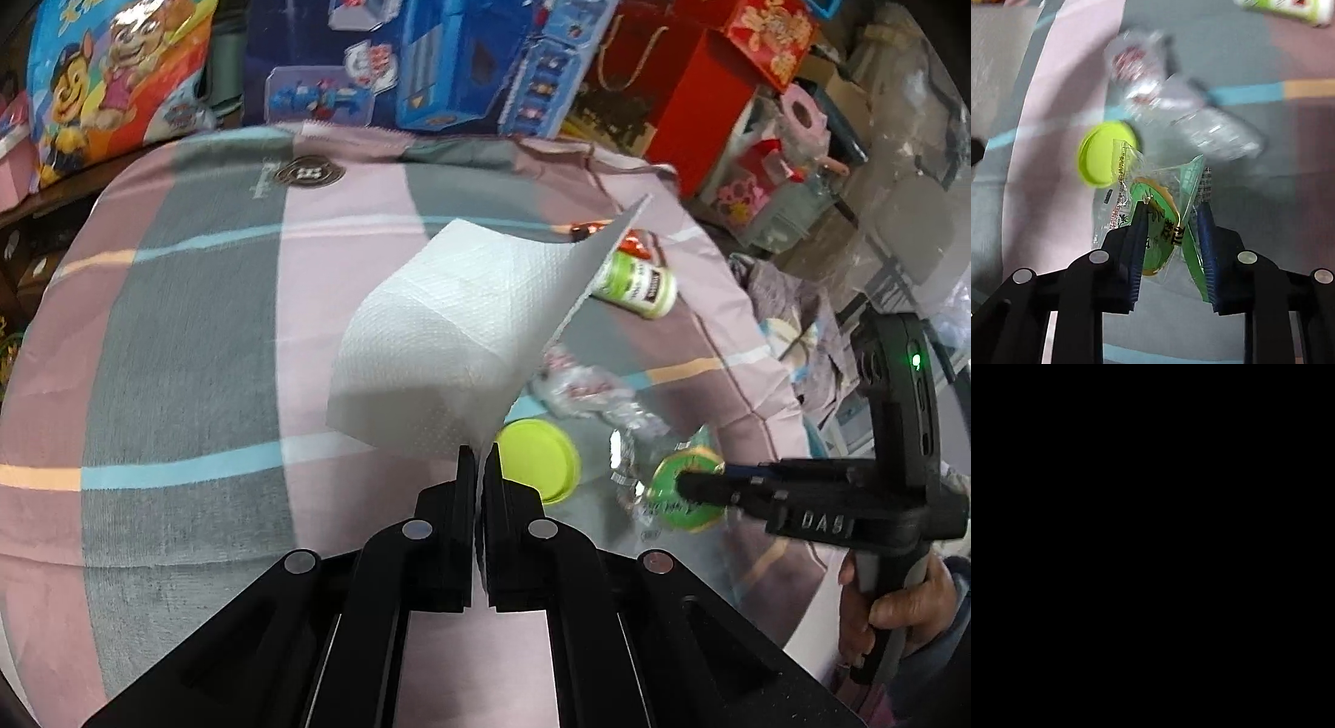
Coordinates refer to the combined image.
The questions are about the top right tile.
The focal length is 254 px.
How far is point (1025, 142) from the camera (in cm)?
25.7
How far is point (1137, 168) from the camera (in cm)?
13.8
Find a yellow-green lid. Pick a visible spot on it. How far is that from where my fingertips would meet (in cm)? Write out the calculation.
Where the fingertips would meet: at (1175, 217), depth ≈ 12.9 cm
Yellow-green lid: at (1100, 160), depth ≈ 21.3 cm
Ahead = object depth - fingertip depth = 21.3 - 12.9 = 8.4 cm
Right of the fingertips ≈ -6.4 cm
Down from the fingertips ≈ -2.5 cm
Total distance = √(ahead² + right² + down²) = √(8.4² + (-6.4)² + (-2.5)²) = 10.9 cm
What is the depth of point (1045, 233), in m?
0.21
